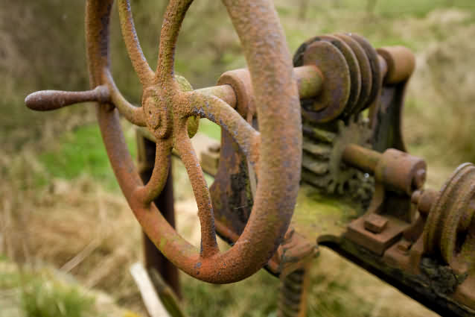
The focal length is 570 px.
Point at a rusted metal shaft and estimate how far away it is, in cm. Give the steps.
Position in the image: (312, 76)
Edge pixels: (199, 91), (415, 61)
Size in the image = sqrt((415 - 199)^2 + (91 - 61)^2) = 218 px
True size ≈ 34.3 cm
Depth = focal length * true size / size in the image = 570 * 34.3 / 218 = 89.7 cm
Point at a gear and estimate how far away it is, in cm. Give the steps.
Position in the image: (330, 158)
Edge pixels: (326, 124), (352, 197)
Size in the image = sqrt((352 - 326)^2 + (197 - 124)^2) = 77 px
True size ≈ 13.3 cm
Depth = focal length * true size / size in the image = 570 * 13.3 / 77 = 98.5 cm
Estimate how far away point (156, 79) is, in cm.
75.1
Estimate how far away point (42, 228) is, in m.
2.026
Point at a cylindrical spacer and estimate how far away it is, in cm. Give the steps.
Position in the image: (400, 171)
Edge pixels: (377, 162), (424, 179)
Size in the image = sqrt((424 - 377)^2 + (179 - 162)^2) = 50 px
True size ≈ 7.6 cm
Depth = focal length * true size / size in the image = 570 * 7.6 / 50 = 86.6 cm
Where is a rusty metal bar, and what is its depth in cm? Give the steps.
Position in the image: (165, 211)
Edge pixels: (138, 132), (179, 296)
Size in the image = sqrt((179 - 138)^2 + (296 - 132)^2) = 169 px
True size ≈ 40.4 cm
Depth = focal length * true size / size in the image = 570 * 40.4 / 169 = 136.3 cm
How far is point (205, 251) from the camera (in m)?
0.728
